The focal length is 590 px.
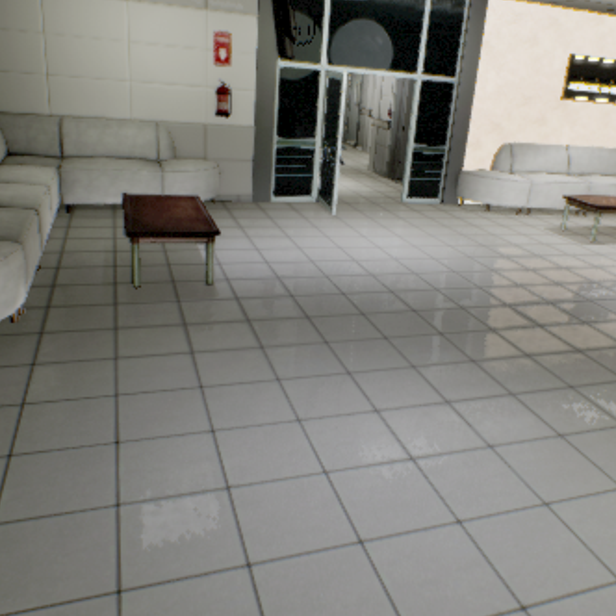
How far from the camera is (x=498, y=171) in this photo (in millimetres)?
9657

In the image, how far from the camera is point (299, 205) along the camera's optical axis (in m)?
9.15

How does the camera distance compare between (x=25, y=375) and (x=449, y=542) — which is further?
(x=25, y=375)

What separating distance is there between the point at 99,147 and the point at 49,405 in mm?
5333

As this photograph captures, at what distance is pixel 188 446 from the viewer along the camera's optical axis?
3258 millimetres

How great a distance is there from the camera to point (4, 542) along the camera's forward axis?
2.58 meters

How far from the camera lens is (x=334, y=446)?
332cm

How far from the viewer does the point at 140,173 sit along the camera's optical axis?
766cm

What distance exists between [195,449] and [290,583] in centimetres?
101

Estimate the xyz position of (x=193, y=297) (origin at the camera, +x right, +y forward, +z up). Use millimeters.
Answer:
(-976, 5263, 101)

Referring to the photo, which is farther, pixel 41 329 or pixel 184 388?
pixel 41 329

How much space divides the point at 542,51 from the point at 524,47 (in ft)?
1.24

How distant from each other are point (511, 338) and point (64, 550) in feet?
11.9

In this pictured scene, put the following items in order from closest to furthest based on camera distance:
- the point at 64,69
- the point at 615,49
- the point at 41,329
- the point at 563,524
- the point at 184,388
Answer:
the point at 563,524 < the point at 184,388 < the point at 41,329 < the point at 64,69 < the point at 615,49

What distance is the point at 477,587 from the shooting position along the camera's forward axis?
8.05 feet

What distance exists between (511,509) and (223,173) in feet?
23.1

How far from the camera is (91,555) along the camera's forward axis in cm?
254

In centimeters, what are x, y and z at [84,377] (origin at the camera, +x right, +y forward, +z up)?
(-140, 388, -43)

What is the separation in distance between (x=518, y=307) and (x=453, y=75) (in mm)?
5333

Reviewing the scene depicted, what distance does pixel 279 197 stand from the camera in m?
9.25

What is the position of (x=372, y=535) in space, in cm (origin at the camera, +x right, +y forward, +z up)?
(30, 270, -102)

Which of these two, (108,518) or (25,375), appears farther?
(25,375)

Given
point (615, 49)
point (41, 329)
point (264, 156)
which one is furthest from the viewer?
point (615, 49)
